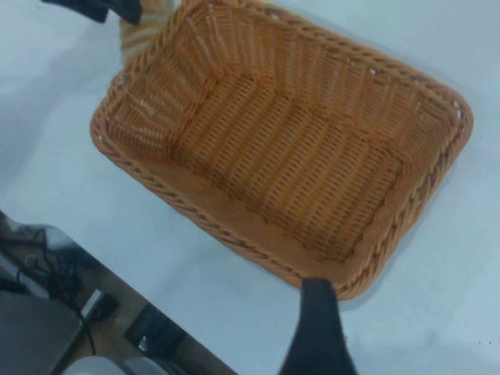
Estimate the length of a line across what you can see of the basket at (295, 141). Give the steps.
Physical span ≈ 28.2 cm
Edge pixels: (138, 55), (419, 213)
Span in the image = √((419 - 138)² + (213 - 55)²) = 322 px
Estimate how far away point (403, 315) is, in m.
0.419
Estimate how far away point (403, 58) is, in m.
0.491
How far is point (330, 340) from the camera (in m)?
0.094
